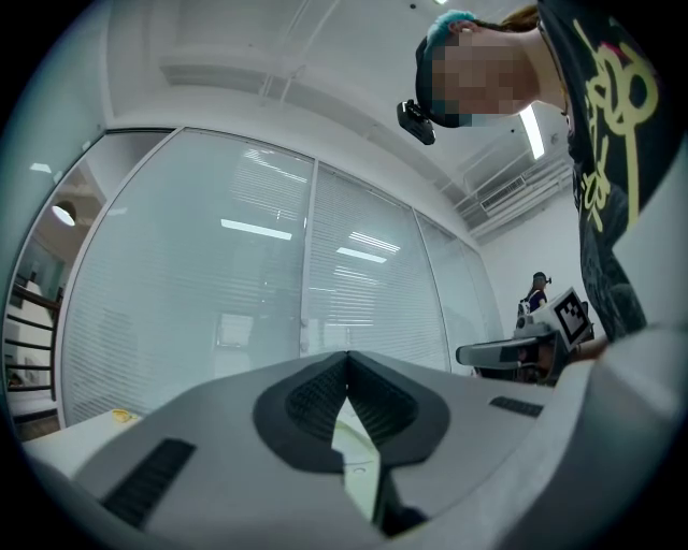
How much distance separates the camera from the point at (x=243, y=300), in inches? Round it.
It's roughly 20 in from the lens.
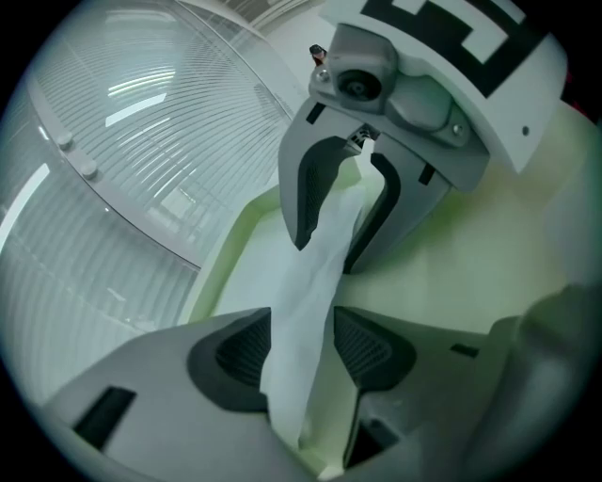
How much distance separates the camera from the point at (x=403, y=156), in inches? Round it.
It's roughly 3 in from the lens.
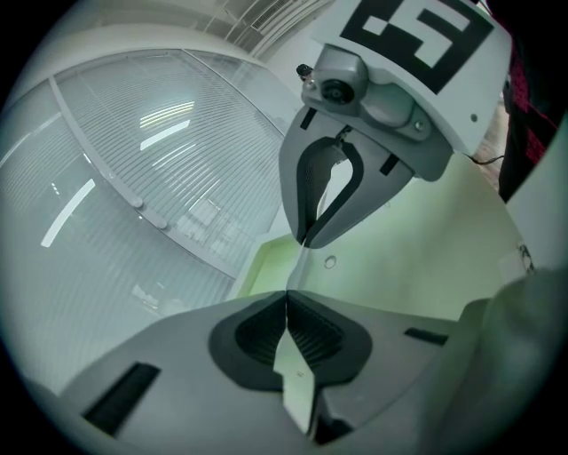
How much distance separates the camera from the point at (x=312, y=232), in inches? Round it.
It's roughly 5 in from the lens.
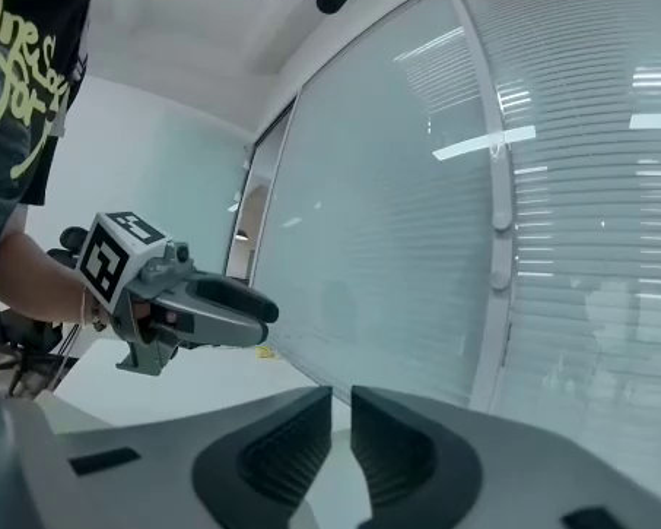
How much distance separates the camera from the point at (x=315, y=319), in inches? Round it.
It's roughly 26 in from the lens.
